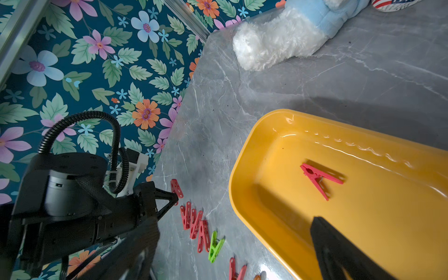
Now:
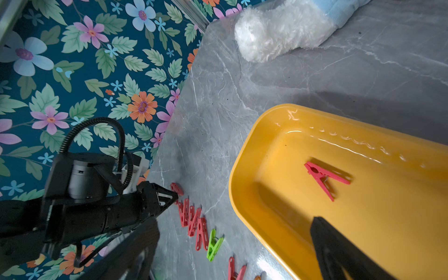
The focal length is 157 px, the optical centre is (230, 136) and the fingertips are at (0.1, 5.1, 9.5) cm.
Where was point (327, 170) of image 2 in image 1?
[321, 170]
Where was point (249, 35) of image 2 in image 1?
[246, 46]
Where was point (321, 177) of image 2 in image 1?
[316, 178]
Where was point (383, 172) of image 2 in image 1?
[373, 171]
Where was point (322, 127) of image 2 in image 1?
[316, 130]
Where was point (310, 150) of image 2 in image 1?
[305, 152]
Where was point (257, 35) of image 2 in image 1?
[253, 47]
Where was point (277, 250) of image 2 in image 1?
[277, 250]
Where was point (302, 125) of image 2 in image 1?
[297, 129]
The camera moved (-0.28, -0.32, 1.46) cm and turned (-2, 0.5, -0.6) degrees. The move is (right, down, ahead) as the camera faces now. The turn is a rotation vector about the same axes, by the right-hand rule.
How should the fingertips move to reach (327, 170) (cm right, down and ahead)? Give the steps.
In image 1: (321, 170)
Lens distortion: small
With the camera's turn undone = (321, 170) rotated by (2, -0.5, 0.6) degrees = (318, 165)
Parallax in x = 318 - 327 = -9 px, too small to triangulate
Estimated depth ≈ 22.1 cm
Right of the camera ≈ 13.6 cm
Down from the camera ≈ 4.4 cm
From the fingertips = (right, down, depth) - fingertips = (13.6, 4.4, 22.1) - (0.1, 5.1, 9.5) = (13.5, -0.7, 12.6) cm
Between the fingers? no
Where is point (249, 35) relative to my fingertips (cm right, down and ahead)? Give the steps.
In image 1: (246, 46)
Lens distortion: small
With the camera's turn undone = (246, 46) rotated by (2, -0.5, 0.6) degrees = (246, 39)
Parallax in y = 39 - 35 = 4 px, too small to triangulate
Estimated depth ≈ 21.0 cm
Right of the camera ≈ 2.5 cm
Down from the camera ≈ -12.7 cm
From the fingertips = (right, down, depth) - fingertips = (2.5, -12.7, 21.0) - (0.1, 5.1, 9.5) = (2.4, -17.8, 11.5) cm
Between the fingers? no
